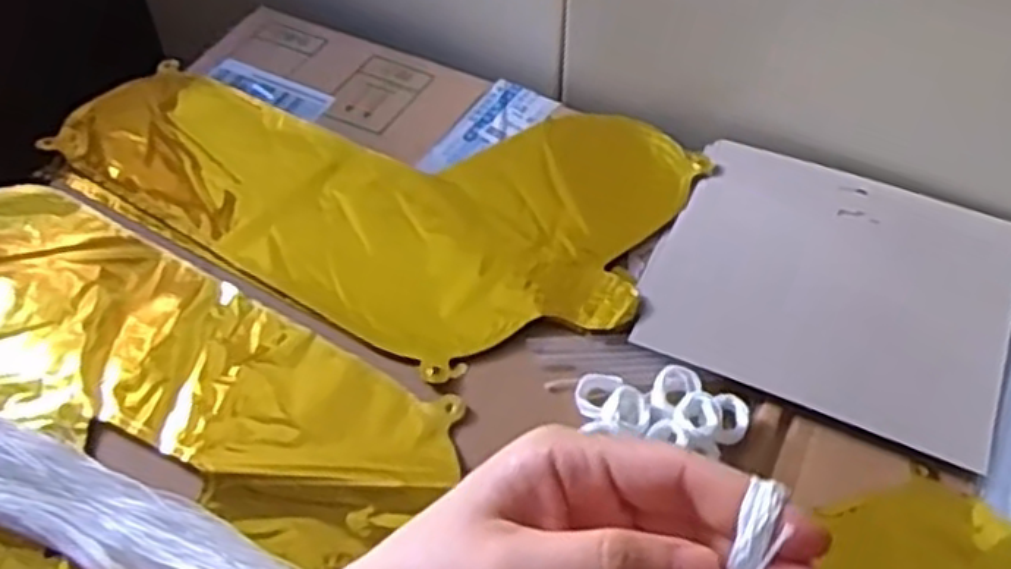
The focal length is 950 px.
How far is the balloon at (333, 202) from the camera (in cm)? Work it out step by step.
Endpoints: (38, 142), (675, 214)
True span ~ 42.5 cm
Span in the image = sqrt((675 - 38)**2 + (214 - 142)**2) = 641 px
Depth = focal length * true span / span in the image = 950 * 42.5 / 641 = 63.0 cm
